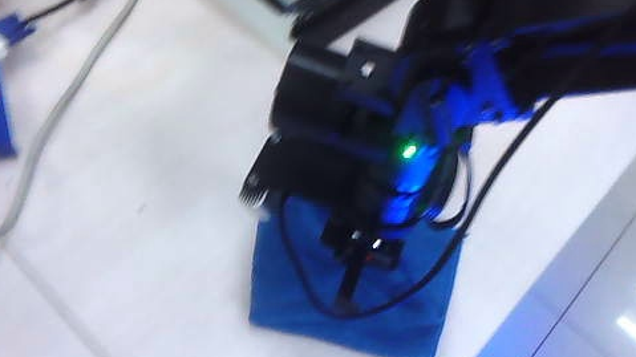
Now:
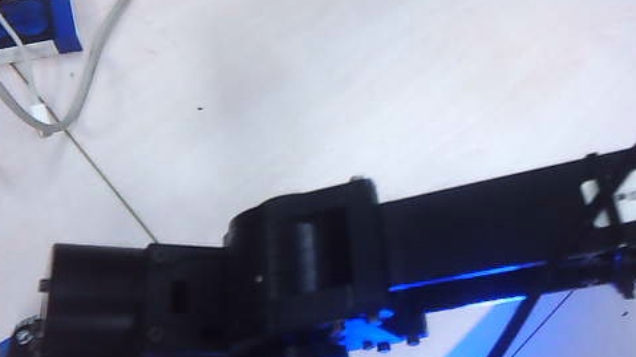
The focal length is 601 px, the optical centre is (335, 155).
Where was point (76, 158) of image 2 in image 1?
[11, 270]
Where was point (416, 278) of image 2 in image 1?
moved
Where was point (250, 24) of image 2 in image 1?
[190, 122]
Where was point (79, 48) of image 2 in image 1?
[14, 155]
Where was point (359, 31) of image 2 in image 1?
hidden
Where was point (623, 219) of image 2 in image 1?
moved
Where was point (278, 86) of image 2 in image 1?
[219, 183]
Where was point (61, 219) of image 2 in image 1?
out of view
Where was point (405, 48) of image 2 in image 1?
hidden
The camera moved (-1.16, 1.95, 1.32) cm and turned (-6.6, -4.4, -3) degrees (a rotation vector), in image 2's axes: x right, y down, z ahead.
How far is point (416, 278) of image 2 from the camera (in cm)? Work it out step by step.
Same point in image 1: it moved, so can't triangulate
Depth by eye ≈ 20.3 cm
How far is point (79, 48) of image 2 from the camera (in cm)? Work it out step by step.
Same point in image 1: (14, 155)
Lens distortion: small
Without the rotation = (14, 155) rotated by (6.6, 4.4, 3) degrees = (71, 72)
Disparity in y = 72 - 48 = 24 px
Pixels from centre = 72 - 155 = -83 px
Depth = (focal length · move down - pixels from centre · move ahead) / disparity = (601 · 1.95 - (-83) · 1.32) / 24 = (1171.95 - (-109.56)) / 24 = 1281.51 / 24 = 53.4 cm
